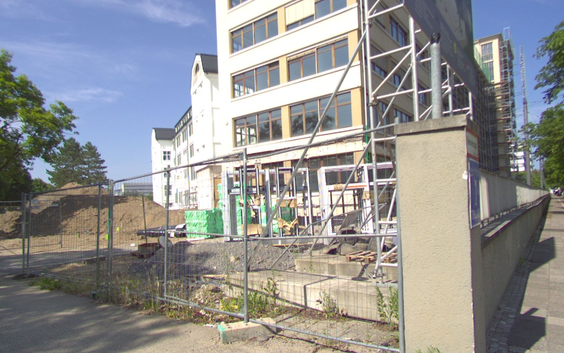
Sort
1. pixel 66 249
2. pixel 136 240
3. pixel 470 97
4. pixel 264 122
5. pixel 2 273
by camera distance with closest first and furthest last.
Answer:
pixel 470 97 → pixel 2 273 → pixel 66 249 → pixel 136 240 → pixel 264 122

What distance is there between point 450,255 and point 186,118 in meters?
67.7

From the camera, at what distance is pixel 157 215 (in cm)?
2137

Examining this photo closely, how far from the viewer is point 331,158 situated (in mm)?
26947

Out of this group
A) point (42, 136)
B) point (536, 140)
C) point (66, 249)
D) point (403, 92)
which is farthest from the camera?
point (536, 140)

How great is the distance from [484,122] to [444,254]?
6968 cm

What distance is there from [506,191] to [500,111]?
13.6m

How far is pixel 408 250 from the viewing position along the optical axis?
789cm

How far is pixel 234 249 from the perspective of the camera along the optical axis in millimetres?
8612

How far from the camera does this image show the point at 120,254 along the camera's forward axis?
41.1ft

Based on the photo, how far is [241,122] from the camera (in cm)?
3262

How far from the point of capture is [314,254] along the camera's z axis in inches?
413

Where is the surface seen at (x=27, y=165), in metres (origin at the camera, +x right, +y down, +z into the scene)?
(-17.92, -0.75, 24.47)

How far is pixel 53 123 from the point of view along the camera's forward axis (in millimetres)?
23682

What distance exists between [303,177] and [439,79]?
873 cm

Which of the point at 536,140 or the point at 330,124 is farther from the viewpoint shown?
the point at 330,124

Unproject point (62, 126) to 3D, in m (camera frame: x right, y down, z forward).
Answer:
(-14.99, -3.29, 24.00)

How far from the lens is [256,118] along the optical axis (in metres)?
30.3

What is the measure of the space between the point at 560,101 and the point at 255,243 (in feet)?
70.1

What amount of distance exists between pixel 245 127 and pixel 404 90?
89.6 ft

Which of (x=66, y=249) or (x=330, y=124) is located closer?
(x=66, y=249)

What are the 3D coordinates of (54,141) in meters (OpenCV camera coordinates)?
(-14.47, -2.16, 22.27)

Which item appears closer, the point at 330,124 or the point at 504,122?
the point at 330,124
